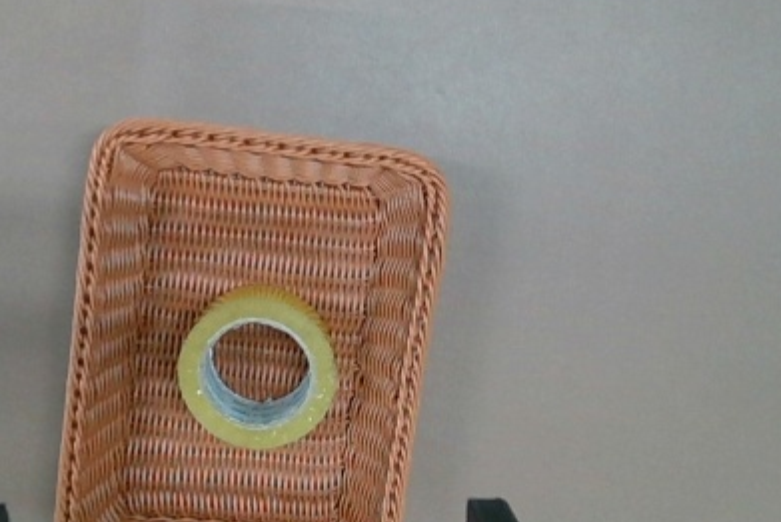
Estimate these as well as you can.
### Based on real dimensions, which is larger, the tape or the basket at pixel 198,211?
The basket

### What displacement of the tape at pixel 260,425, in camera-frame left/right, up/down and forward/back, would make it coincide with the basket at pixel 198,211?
Left: 4.7cm, then up: 15.4cm, then forward: 2.0cm

